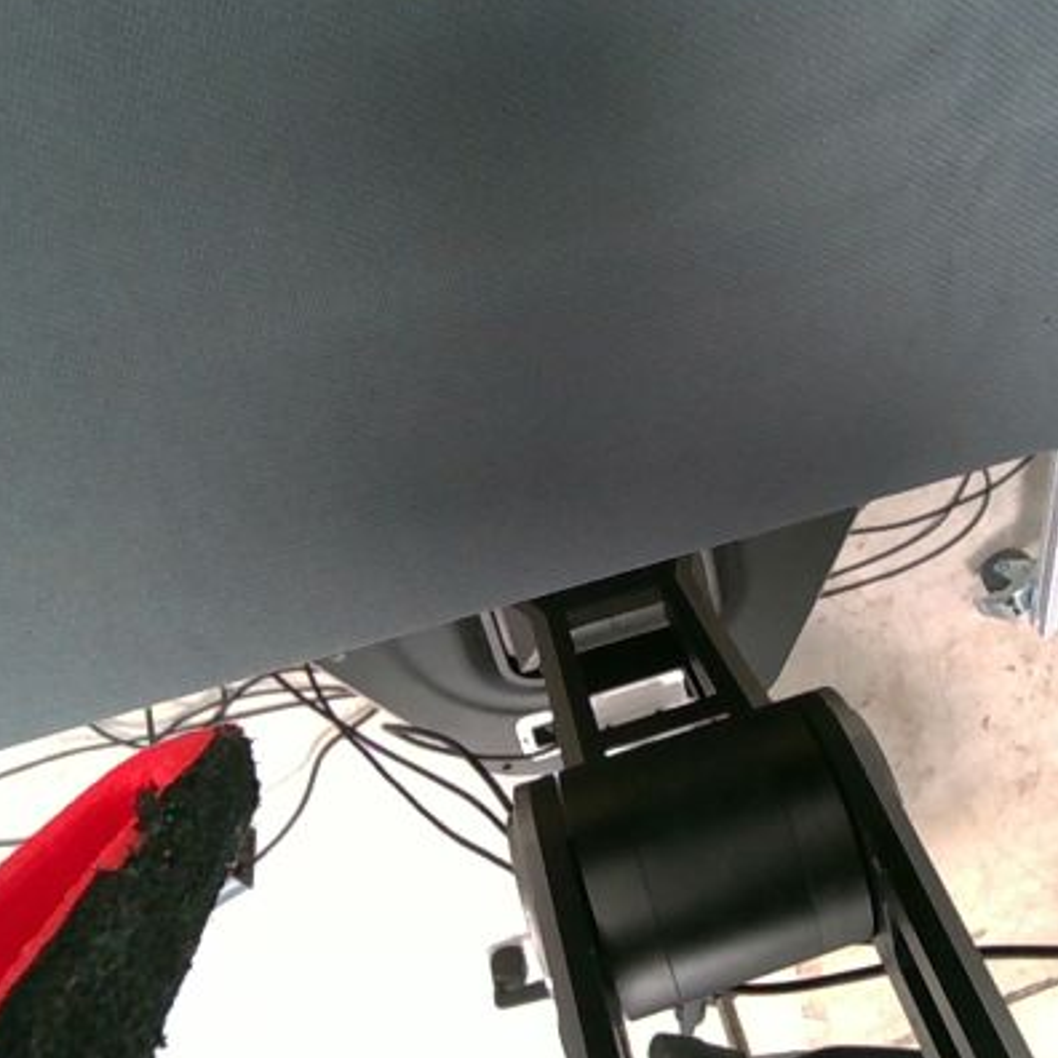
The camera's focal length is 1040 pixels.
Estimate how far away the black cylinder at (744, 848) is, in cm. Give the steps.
True size ~ 11.7 cm
Edge pixels: (589, 899), (846, 816)
Size in the image = sqrt((846 - 589)**2 + (899 - 816)**2) = 270 px
Depth = focal length * true size / size in the image = 1040 * 11.7 / 270 = 45.1 cm
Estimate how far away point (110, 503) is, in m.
0.155
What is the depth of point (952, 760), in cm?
159.9
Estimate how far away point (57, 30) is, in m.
0.121
